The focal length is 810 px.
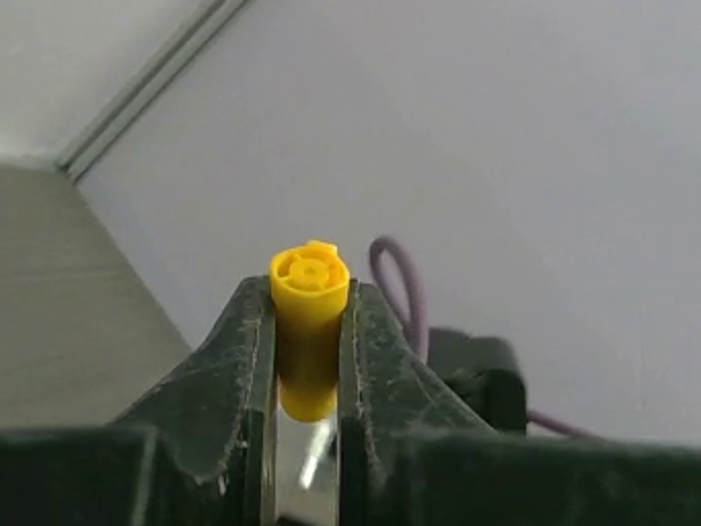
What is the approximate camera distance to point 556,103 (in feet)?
2.551

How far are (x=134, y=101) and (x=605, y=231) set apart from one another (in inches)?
20.65

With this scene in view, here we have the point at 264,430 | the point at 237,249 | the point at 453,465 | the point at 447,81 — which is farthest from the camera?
the point at 237,249

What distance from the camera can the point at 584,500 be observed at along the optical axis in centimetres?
3.5

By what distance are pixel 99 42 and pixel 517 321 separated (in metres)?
0.502

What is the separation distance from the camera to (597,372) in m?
0.780

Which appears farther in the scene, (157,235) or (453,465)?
(157,235)

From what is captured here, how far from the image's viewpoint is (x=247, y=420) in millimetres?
85

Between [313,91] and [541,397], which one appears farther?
[313,91]

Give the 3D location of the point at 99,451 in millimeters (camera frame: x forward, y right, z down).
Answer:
(35, -11, 8)

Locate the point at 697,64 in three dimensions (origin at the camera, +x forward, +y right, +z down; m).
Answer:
(0.737, 0.317, -0.182)

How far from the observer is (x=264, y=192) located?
87.4 centimetres

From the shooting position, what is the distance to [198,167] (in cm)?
89.5

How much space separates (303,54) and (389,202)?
186mm

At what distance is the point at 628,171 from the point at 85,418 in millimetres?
529

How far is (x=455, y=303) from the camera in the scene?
32.17 inches

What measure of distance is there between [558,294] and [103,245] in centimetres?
46.9

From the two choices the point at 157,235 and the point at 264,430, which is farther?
the point at 157,235

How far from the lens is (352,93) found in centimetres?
83.9

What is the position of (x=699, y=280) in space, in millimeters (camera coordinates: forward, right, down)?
(747, 317, 15)

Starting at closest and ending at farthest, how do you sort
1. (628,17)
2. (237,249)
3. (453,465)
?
(453,465), (628,17), (237,249)

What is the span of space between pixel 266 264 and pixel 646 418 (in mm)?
411

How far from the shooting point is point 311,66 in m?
0.850
